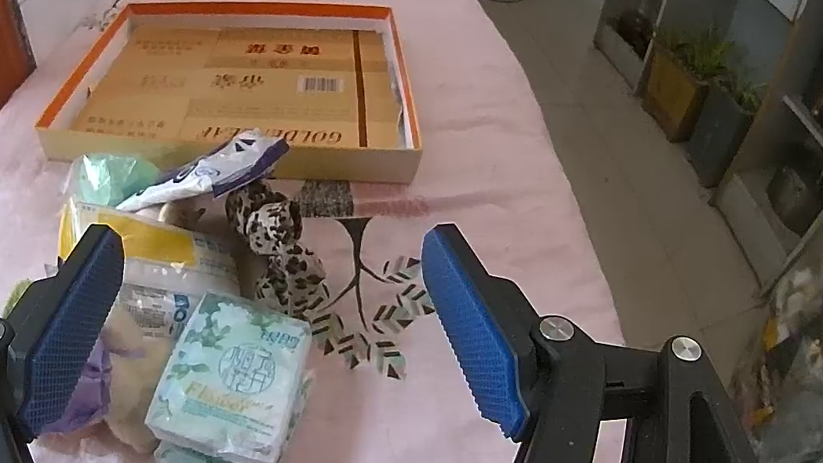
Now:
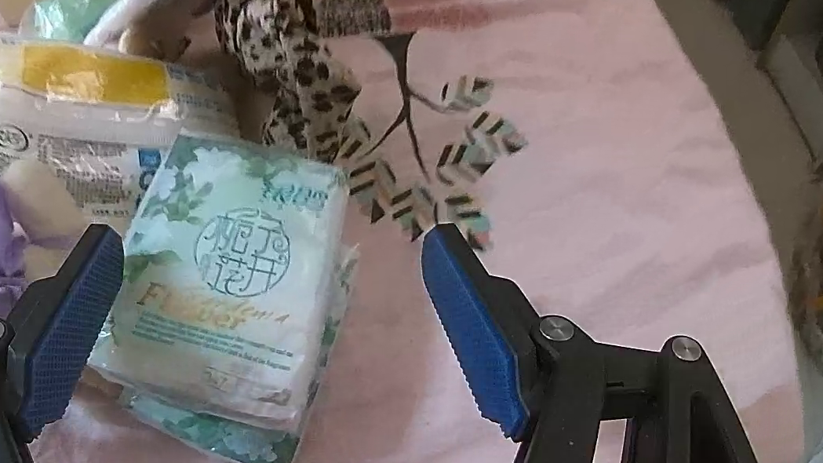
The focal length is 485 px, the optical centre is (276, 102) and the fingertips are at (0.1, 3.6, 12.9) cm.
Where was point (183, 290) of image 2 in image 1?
[211, 388]
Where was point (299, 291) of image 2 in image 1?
[279, 393]
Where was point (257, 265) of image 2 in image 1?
[255, 377]
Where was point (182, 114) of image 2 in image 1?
[203, 272]
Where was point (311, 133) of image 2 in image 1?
[291, 299]
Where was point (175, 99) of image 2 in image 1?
[198, 261]
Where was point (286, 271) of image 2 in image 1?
[272, 382]
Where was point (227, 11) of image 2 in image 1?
[240, 206]
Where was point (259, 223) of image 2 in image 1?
[258, 352]
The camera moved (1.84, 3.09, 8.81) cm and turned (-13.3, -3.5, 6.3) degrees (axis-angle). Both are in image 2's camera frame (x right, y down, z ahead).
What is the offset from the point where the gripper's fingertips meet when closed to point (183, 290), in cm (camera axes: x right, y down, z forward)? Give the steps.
In image 1: (211, 388)
Lens distortion: noticeable, but triangulation still works here
With the camera's turn undone = (211, 388) rotated by (13.3, 3.5, -6.3) degrees = (269, 255)
Disparity in x = 269 − 183 = 86 px
Pixels from centre = 269 − 276 = -7 px
Depth = (focal length × move right − pixels from centre × move ahead) ÷ disparity = (485 × 1.84 − (-7) × 8.81) ÷ 86 = (892.4 − (-61.67)) ÷ 86 = 954.07 ÷ 86 = 11.1 cm
Right of the camera ≈ -2.3 cm
Down from the camera ≈ 4.6 cm
Offset = (right, down, depth) − fingertips = (-2.3, 4.6, 11.1) − (0.1, 3.6, 12.9) = (-2.4, 1.0, -1.8) cm
Between the fingers? maybe
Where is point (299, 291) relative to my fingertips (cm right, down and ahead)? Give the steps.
In image 1: (279, 393)
Lens distortion: too large to triangulate
Depth by eye ≈ 11.0 cm
Right of the camera ≈ 0.6 cm
Down from the camera ≈ 4.5 cm
Offset = (right, down, depth) − fingertips = (0.6, 4.5, 11.0) − (0.1, 3.6, 12.9) = (0.5, 0.9, -1.9) cm
Between the fingers? yes
